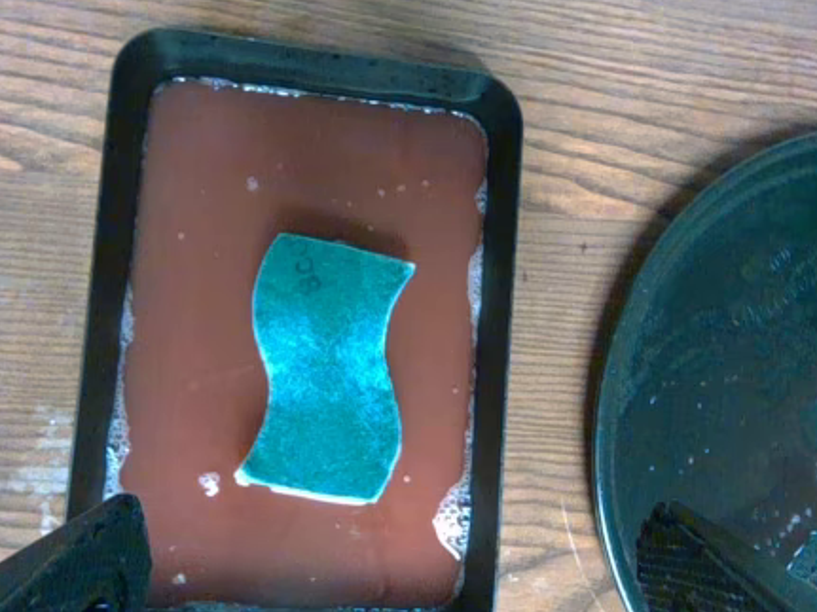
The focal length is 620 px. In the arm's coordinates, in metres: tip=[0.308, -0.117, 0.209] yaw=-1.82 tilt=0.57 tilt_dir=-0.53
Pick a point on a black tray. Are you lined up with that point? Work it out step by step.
Black tray: pixel (732, 351)
Where the gripper would land: (317, 423)
Gap right in the picture ≈ 0.228 m
Gap up in the picture ≈ 0.037 m
Picture right, in the arm's axes = (cos(yaw), sin(yaw)) = (cos(-1.82), sin(-1.82)) = (-0.247, -0.969)
Picture up, in the arm's axes = (-sin(yaw), cos(yaw)) = (0.969, -0.247)
Move = gap right × picture right + gap up × picture up = 0.228 × (-0.247, -0.969) + 0.037 × (0.969, -0.247) = (-0.020, -0.230) m
Goal = tip + move = (0.308, -0.117) + (-0.020, -0.230) = (0.288, -0.347) m
Distance to move = √((-0.020)² + (-0.230)²) = 0.231 m
Lined up (within 0.02 m)? 0.231 ≥ 0.02, so no
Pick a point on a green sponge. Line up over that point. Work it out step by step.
Green sponge: pixel (330, 366)
Where the gripper would land: (317, 423)
Gap right in the picture ≈ 0.006 m
Gap up in the picture ≈ 0.026 m
Picture right, in the arm's axes = (cos(yaw), sin(yaw)) = (cos(-1.82), sin(-1.82)) = (-0.247, -0.969)
Picture up, in the arm's axes = (-sin(yaw), cos(yaw)) = (0.969, -0.247)
Move = gap right × picture right + gap up × picture up = 0.006 × (-0.247, -0.969) + 0.026 × (0.969, -0.247) = (0.024, -0.012) m
Goal = tip + move = (0.308, -0.117) + (0.024, -0.012) = (0.332, -0.129) m
Distance to move = √(0.024² + (-0.012)²) = 0.027 m
Lined up before moving (within 0.02 m)? 0.027 ≥ 0.02, so no
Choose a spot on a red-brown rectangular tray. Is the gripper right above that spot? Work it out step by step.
Red-brown rectangular tray: pixel (181, 256)
Where the gripper would land: (317, 423)
Gap right in the picture ≈ -0.066 m
Gap up in the picture ≈ 0.078 m
Picture right, in the arm's axes = (cos(yaw), sin(yaw)) = (cos(-1.82), sin(-1.82)) = (-0.247, -0.969)
Picture up, in the arm's axes = (-sin(yaw), cos(yaw)) = (0.969, -0.247)
Move = gap right × picture right + gap up × picture up = -0.066 × (-0.247, -0.969) + 0.078 × (0.969, -0.247) = (0.092, 0.045) m
Goal = tip + move = (0.308, -0.117) + (0.092, 0.045) = (0.400, -0.072) m
Distance to move = √(0.092² + 0.045²) = 0.102 m
Lined up (within 0.02 m)? 0.102 ≥ 0.02, so no
